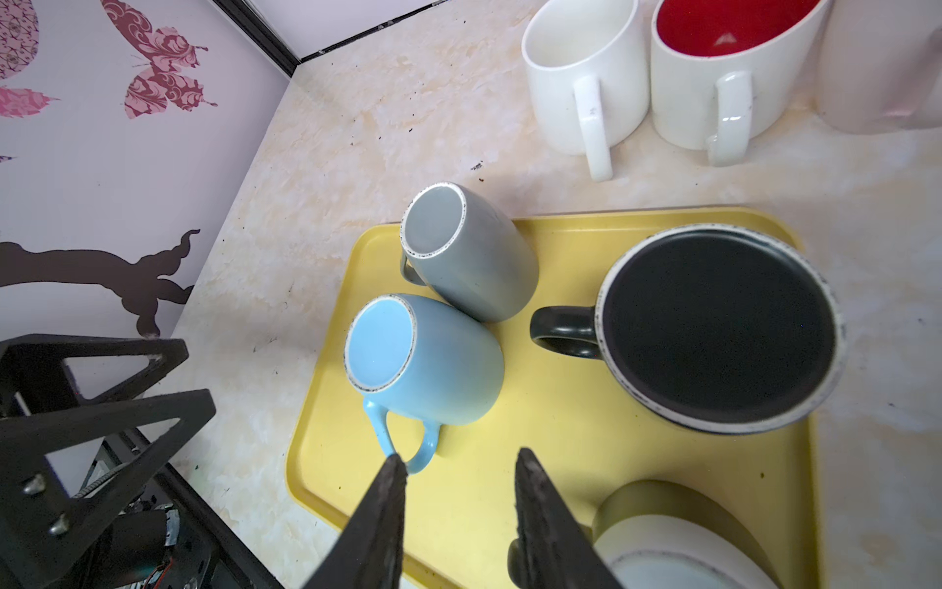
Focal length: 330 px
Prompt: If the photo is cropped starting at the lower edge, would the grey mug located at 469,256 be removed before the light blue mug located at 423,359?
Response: no

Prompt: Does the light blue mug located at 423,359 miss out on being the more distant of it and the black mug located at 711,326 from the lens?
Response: no

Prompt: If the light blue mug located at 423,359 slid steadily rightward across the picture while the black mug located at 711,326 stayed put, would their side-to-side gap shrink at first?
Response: yes

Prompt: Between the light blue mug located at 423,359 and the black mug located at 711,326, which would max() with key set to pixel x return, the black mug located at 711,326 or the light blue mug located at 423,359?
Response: the black mug

